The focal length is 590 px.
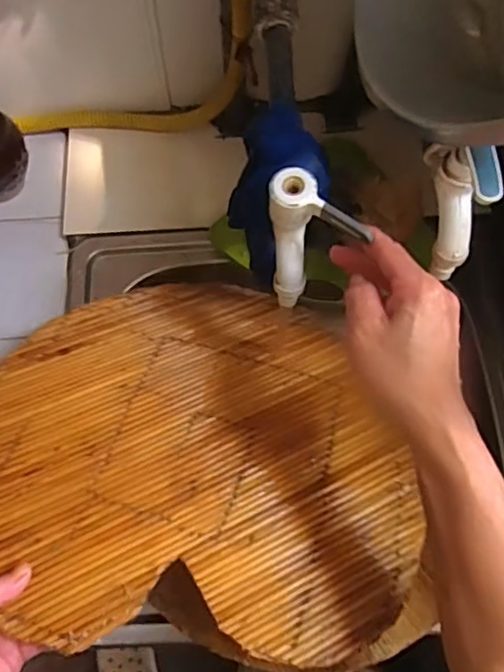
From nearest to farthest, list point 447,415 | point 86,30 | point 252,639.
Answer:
point 447,415 → point 252,639 → point 86,30

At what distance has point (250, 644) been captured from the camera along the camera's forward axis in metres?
0.415

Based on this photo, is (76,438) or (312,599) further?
(76,438)

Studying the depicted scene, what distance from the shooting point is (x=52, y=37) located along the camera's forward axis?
24.10 inches

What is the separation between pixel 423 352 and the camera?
1.127 feet

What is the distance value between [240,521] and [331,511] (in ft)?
0.241

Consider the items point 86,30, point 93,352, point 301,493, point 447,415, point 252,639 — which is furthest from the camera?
point 86,30

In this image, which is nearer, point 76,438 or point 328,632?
point 328,632

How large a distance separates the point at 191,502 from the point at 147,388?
114mm

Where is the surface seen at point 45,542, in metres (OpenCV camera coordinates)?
(-0.159, 0.158, 0.447)

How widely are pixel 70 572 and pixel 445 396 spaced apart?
11.71 inches

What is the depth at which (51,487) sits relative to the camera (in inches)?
18.48

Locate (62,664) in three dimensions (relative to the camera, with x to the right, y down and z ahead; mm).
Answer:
(-343, 593, 1066)

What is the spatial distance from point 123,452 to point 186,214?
0.983ft

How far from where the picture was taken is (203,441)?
1.656 ft

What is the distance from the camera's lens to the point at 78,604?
424mm

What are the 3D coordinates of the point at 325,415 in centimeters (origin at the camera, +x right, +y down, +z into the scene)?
(6.4, 7.0, 52.7)

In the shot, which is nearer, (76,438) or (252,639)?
(252,639)

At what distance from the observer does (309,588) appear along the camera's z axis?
0.441m

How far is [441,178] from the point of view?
0.394m

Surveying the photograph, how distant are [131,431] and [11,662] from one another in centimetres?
18.8

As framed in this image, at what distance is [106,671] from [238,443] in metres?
0.772

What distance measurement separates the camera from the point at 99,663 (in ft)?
3.444
